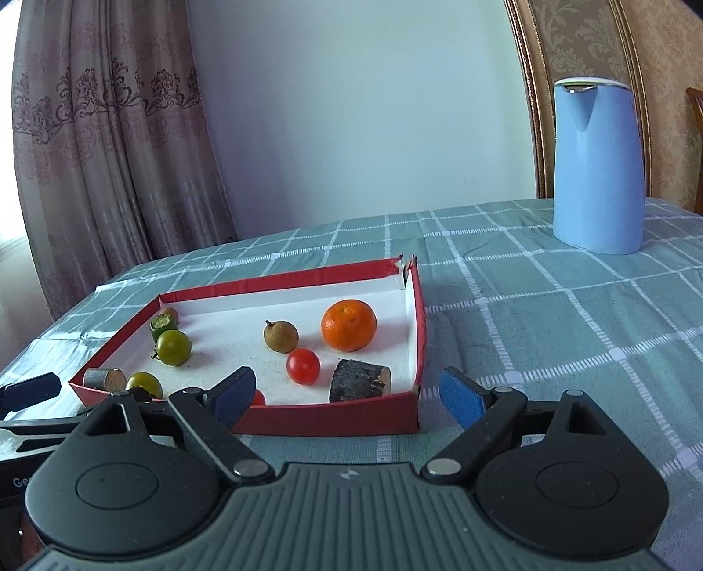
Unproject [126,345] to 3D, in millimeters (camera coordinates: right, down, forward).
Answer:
(-252, 59, 311)

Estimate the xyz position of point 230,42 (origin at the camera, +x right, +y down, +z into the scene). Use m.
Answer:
(-0.474, -1.016, 0.983)

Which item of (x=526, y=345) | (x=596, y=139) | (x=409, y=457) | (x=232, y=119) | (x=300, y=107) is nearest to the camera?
(x=409, y=457)

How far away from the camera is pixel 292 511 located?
0.148 ft

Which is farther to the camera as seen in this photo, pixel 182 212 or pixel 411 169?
pixel 182 212

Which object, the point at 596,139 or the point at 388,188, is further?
the point at 388,188

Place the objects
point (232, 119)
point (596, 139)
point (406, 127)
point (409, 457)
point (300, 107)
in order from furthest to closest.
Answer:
point (232, 119) > point (300, 107) > point (406, 127) > point (596, 139) > point (409, 457)

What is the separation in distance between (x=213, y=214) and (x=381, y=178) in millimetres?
743

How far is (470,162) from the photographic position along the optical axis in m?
0.95

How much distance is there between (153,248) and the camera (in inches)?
40.40

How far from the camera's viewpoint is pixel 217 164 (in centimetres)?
127.4

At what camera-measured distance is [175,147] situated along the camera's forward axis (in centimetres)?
108.0

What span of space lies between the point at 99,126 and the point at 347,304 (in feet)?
3.42

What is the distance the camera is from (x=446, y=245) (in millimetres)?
434

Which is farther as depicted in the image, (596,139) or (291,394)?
(596,139)

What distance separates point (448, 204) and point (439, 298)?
0.82 metres

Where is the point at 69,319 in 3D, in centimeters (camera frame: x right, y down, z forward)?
(-55.4, 5.3, 47.9)

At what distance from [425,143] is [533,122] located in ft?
1.20

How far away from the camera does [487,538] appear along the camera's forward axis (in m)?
0.04

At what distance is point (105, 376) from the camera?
0.23m

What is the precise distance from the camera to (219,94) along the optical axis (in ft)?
3.64

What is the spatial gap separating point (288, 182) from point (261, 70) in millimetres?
478

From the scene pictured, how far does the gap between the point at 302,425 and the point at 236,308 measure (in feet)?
0.72
